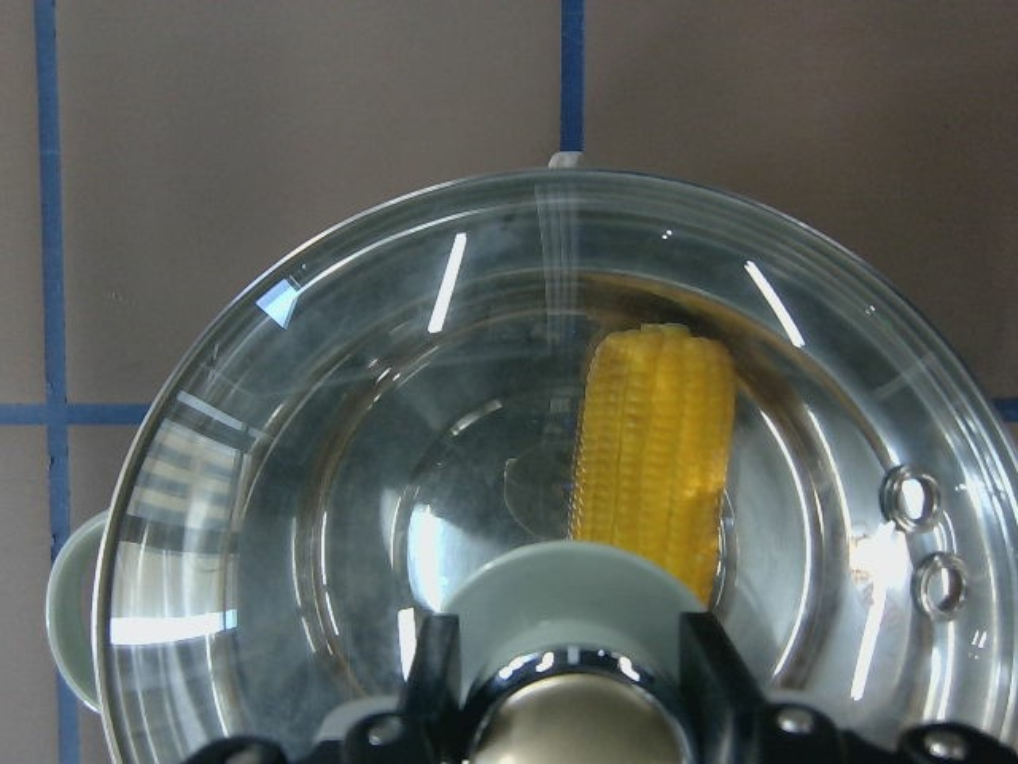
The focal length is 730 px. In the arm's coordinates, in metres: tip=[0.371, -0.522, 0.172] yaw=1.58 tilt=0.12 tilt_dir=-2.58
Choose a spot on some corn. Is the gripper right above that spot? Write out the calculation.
Corn: at (659, 401)
Spot straight below the gripper: (568, 653)
Gap right in the picture: about 0.029 m
Gap up in the picture: about 0.053 m
Picture right, in the arm's axes = (cos(yaw), sin(yaw)) = (cos(1.58), sin(1.58)) = (-0.009, 1.000)
Picture up, in the arm's axes = (-sin(yaw), cos(yaw)) = (-1.000, -0.009)
Move = gap right * picture right + gap up * picture up = 0.029 * (-0.009, 1.000) + 0.053 * (-1.000, -0.009) = (-0.053, 0.029) m
Goal = tip + move = (0.371, -0.522) + (-0.053, 0.029) = (0.318, -0.493) m
Distance to move = sqrt((-0.053)^2 + 0.029^2) = 0.060 m
Lined up (within 0.02 m)? 0.060 >= 0.02, so no
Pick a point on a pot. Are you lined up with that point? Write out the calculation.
Pot: at (361, 436)
Spot straight below the gripper: (568, 653)
Gap right in the picture: about -0.069 m
Gap up in the picture: about 0.042 m
Picture right, in the arm's axes = (cos(yaw), sin(yaw)) = (cos(1.58), sin(1.58)) = (-0.009, 1.000)
Picture up, in the arm's axes = (-sin(yaw), cos(yaw)) = (-1.000, -0.009)
Move = gap right * picture right + gap up * picture up = -0.069 * (-0.009, 1.000) + 0.042 * (-1.000, -0.009) = (-0.041, -0.069) m
Goal = tip + move = (0.371, -0.522) + (-0.041, -0.069) = (0.330, -0.591) m
Distance to move = sqrt((-0.041)^2 + (-0.069)^2) = 0.080 m
Lined up (within 0.02 m)? 0.080 >= 0.02, so no
